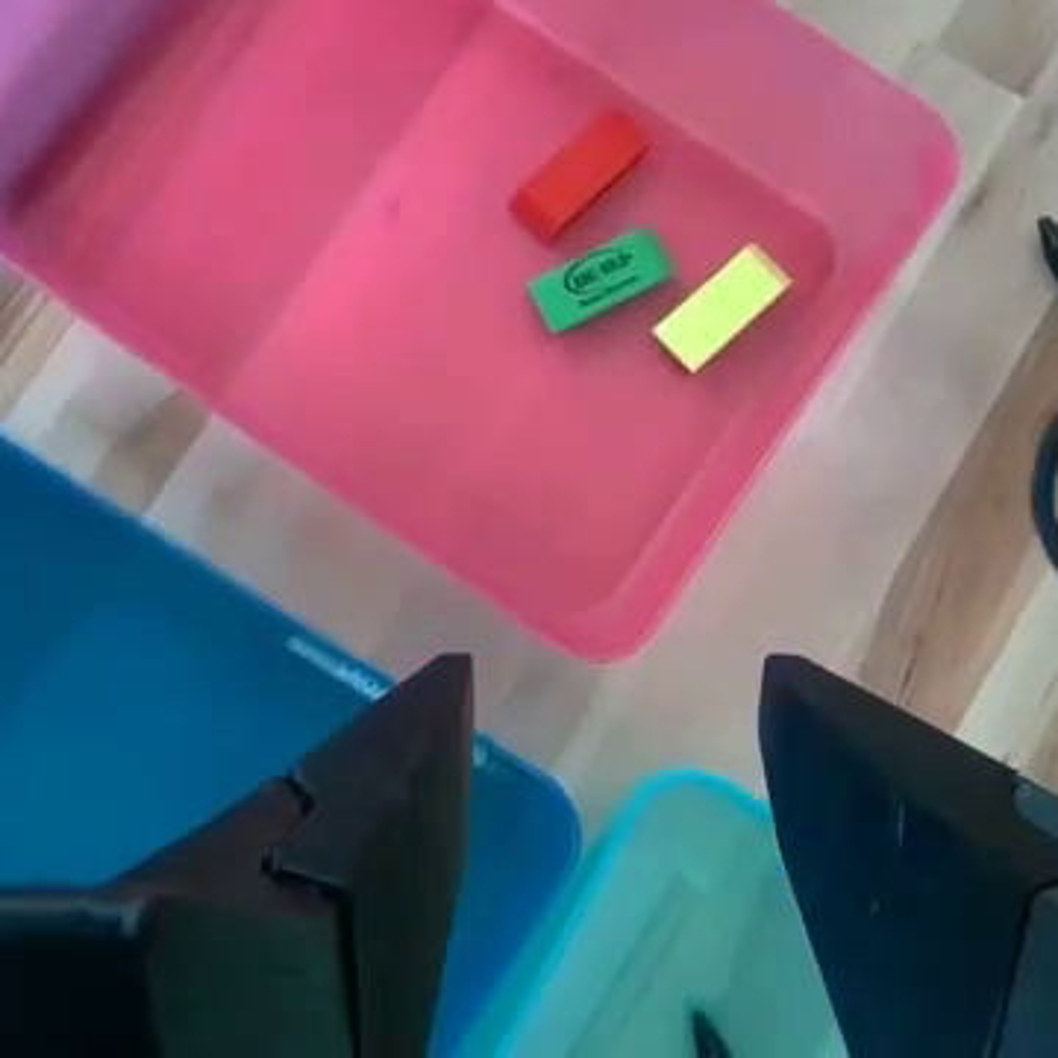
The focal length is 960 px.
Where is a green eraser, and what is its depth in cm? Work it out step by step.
Location: (621, 268)
Opposite edges: (541, 310), (662, 250)
Apparent span = sqrt((662 - 541)^2 + (310 - 250)^2) = 135 px
Real span ≈ 4.6 cm
Distance = focal length * real span / apparent span = 960 * 4.6 / 135 = 32.7 cm
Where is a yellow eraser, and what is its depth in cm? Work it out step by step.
Location: (739, 292)
Opposite edges: (670, 353), (774, 262)
Apparent span = sqrt((774 - 670)^2 + (353 - 262)^2) = 138 px
Real span ≈ 4.9 cm
Distance = focal length * real span / apparent span = 960 * 4.9 / 138 = 34.1 cm
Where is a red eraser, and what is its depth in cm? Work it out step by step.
Location: (589, 163)
Opposite edges: (524, 224), (634, 123)
Apparent span = sqrt((634 - 524)^2 + (224 - 123)^2) = 149 px
Real span ≈ 5.2 cm
Distance = focal length * real span / apparent span = 960 * 5.2 / 149 = 33.5 cm
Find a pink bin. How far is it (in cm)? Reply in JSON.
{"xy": [236, 163], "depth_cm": 32.8}
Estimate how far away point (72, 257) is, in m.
0.322
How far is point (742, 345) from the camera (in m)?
0.329
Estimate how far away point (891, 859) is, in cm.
7.6
